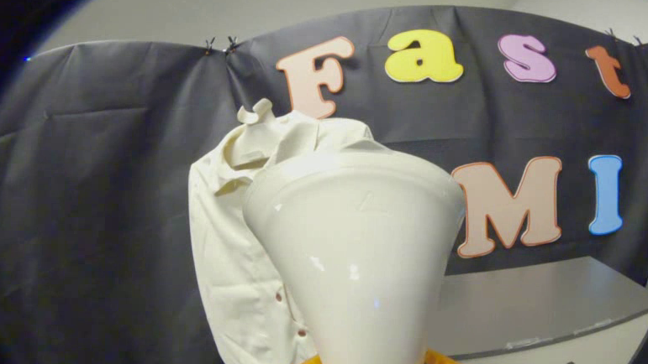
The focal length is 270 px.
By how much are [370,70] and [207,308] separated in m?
0.852

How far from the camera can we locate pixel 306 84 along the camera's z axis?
0.841 metres

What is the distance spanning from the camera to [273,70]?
2.929 feet

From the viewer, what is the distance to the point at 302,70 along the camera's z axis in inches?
33.29

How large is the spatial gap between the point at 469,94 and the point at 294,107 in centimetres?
53.5

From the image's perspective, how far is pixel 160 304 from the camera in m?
0.577

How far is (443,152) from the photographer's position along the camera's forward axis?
2.280ft

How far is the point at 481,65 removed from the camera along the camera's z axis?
0.654 meters

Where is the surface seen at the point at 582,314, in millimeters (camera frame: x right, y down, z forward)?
(404, 223, 225)

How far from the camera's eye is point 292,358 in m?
0.403

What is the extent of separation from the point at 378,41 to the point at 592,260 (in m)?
0.965

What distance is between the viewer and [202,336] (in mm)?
606

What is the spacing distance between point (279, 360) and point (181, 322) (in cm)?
37.3

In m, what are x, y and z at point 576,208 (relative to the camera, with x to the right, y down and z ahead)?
(0.735, 0.047, 0.538)

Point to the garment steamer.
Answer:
(357, 257)

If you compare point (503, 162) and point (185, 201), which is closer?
point (503, 162)

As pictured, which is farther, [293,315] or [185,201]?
[185,201]
